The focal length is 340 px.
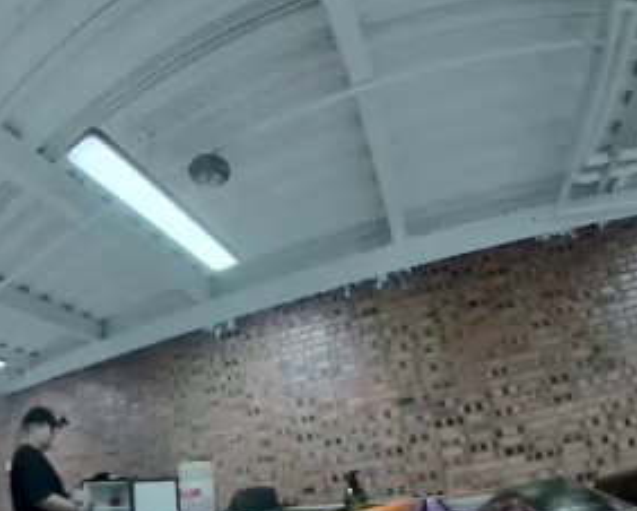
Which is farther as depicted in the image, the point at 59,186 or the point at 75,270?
the point at 75,270

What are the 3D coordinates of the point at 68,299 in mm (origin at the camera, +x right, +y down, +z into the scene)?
(-3512, 423, 4114)

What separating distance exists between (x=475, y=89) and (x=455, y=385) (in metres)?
2.413

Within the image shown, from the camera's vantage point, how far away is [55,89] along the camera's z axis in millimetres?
2021

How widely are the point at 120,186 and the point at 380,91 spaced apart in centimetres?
188.9

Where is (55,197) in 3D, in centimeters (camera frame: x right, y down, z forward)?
(-210.7, -61.6, 243.6)

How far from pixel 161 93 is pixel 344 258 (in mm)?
2360

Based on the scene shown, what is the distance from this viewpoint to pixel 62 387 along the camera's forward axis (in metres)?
4.636

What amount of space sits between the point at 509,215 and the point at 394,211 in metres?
1.198

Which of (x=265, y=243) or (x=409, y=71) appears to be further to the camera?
(x=265, y=243)

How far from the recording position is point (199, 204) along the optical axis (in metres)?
3.216

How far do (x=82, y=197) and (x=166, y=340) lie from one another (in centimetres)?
230.0

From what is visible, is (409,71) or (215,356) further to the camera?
(215,356)

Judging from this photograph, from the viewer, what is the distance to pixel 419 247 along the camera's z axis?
3.600 m

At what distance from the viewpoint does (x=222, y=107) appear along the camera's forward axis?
2.493 meters

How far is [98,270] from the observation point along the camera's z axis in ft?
12.331

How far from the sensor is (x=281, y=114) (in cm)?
262.6

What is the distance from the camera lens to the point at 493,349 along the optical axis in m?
2.966

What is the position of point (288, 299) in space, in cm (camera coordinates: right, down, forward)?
(-33.9, 48.4, 383.8)

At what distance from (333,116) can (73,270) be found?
338.9cm

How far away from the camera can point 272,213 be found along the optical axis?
351.2 centimetres
